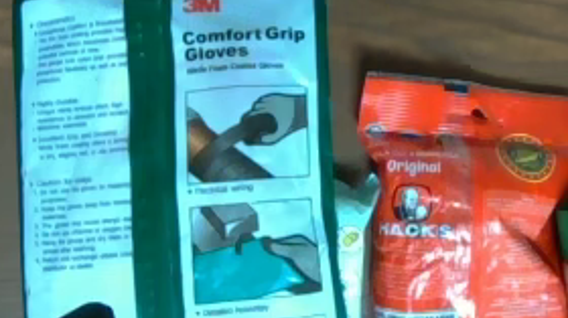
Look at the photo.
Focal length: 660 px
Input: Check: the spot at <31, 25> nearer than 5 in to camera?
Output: no
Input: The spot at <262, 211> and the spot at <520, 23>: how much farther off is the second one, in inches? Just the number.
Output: 2.0
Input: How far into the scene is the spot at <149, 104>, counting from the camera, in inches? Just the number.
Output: 11.2
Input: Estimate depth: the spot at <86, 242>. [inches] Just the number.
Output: 11.4
